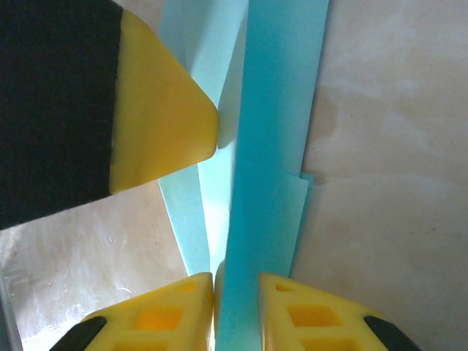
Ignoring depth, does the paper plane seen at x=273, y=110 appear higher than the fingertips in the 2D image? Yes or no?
yes
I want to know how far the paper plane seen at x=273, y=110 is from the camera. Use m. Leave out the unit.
0.091
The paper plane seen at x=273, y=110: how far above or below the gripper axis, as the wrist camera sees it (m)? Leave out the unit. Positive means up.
0.052
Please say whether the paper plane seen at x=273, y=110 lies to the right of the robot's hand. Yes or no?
yes
